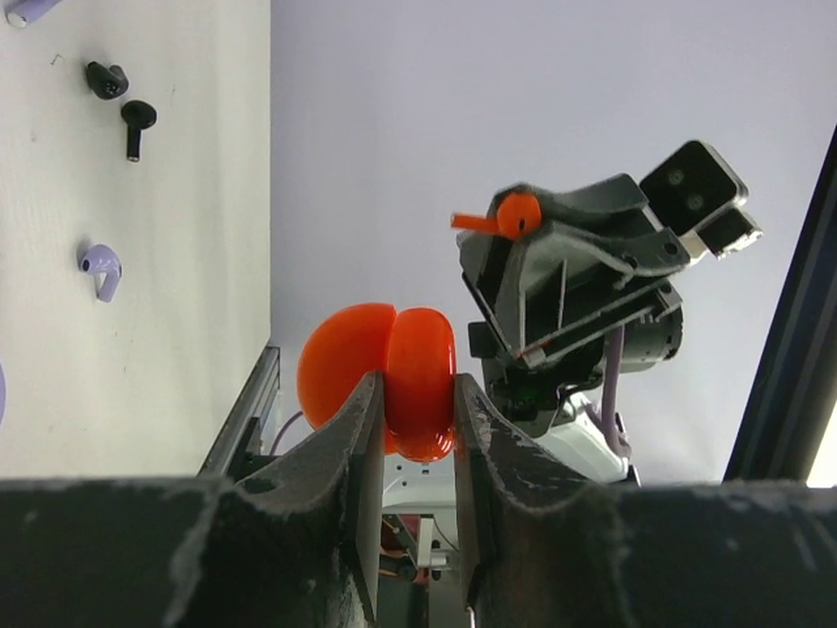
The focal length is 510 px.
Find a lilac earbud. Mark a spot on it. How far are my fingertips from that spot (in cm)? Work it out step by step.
Where the fingertips would meet: pixel (418, 379), depth ≈ 14.9 cm
Lilac earbud: pixel (100, 261), depth ≈ 24.2 cm
Forward = object depth − fingertip depth = 24.2 − 14.9 = 9.3 cm
Right of the fingertips ≈ -15.4 cm
Down from the fingertips ≈ -4.4 cm
Distance = √(forward² + right² + down²) = √(9.3² + (-15.4)² + (-4.4)²) = 18.5 cm
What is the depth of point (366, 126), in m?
0.764
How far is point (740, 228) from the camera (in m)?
0.272
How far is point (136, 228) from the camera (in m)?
0.299
